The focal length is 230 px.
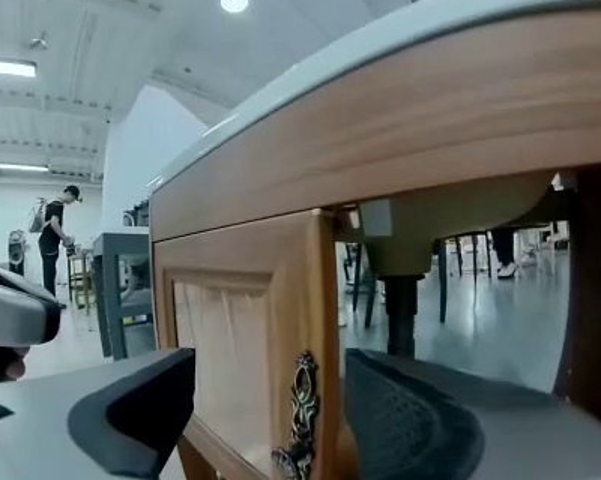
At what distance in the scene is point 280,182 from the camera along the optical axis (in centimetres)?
13.8

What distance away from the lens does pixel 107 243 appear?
678 mm

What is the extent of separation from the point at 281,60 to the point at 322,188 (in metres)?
6.693

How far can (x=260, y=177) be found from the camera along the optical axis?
5.83 inches

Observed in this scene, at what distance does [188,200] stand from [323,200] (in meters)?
0.156

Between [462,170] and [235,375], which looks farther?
[235,375]

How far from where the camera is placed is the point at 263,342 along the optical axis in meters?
0.151

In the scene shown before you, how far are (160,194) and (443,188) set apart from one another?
0.302m

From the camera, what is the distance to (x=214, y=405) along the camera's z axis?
197 millimetres

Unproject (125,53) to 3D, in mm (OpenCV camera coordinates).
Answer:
(-1769, -2016, 1532)

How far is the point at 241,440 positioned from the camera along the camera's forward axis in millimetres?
170

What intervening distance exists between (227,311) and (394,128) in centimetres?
17.4

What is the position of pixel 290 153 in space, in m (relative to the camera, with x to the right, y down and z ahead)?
(-0.005, -0.053, 0.133)

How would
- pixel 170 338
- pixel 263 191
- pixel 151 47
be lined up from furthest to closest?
pixel 151 47 > pixel 170 338 > pixel 263 191

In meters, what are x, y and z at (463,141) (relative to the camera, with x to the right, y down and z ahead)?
(0.068, -0.039, 0.080)

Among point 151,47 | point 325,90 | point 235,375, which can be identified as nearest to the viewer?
point 325,90

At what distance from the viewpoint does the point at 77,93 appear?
1.752 metres

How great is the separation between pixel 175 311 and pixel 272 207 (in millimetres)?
206

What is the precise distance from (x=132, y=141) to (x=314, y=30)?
462.7cm

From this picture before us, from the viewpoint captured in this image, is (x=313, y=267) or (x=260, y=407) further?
(x=260, y=407)

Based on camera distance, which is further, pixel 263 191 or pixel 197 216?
pixel 197 216

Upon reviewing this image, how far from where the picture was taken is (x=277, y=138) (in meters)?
0.139

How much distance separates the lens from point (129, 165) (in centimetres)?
253.0
